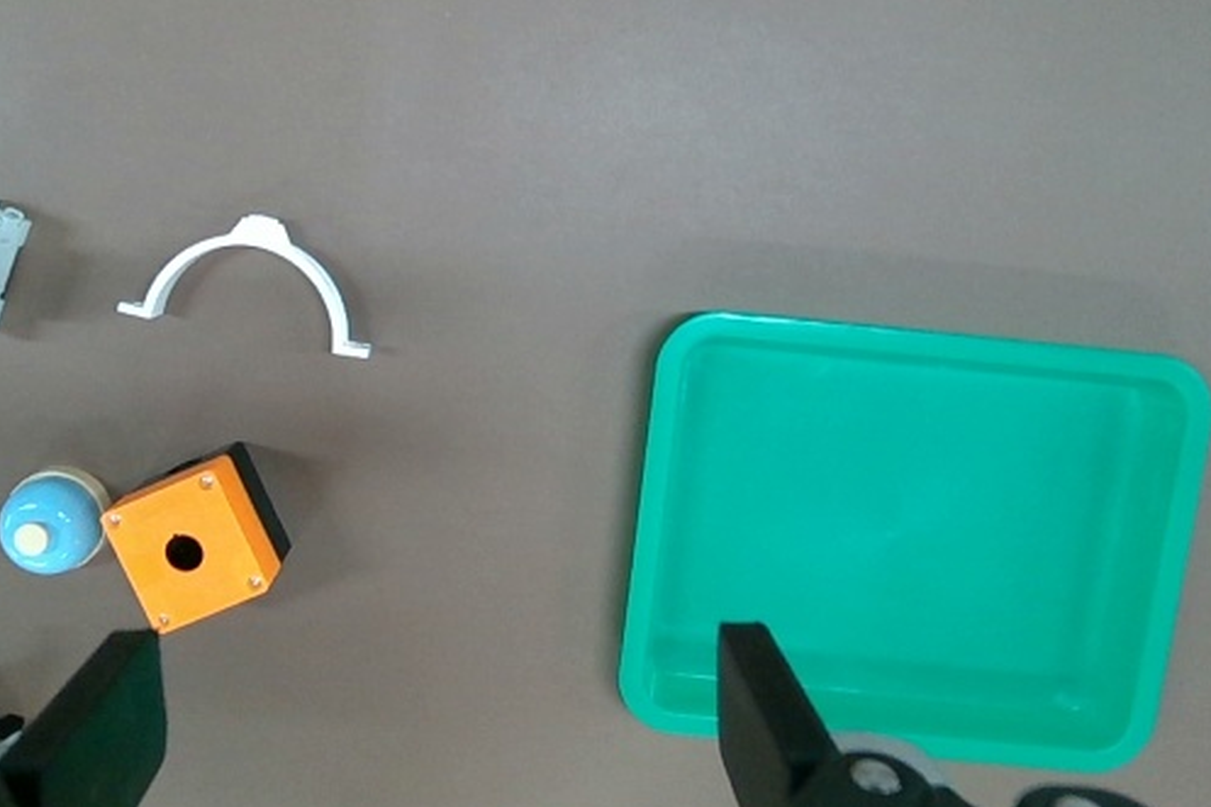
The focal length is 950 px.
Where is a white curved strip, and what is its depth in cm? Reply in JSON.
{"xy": [261, 232], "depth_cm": 56.0}
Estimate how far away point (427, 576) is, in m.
0.600
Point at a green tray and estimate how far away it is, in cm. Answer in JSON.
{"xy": [949, 515], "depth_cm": 59.1}
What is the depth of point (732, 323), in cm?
55.4
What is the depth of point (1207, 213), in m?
0.569
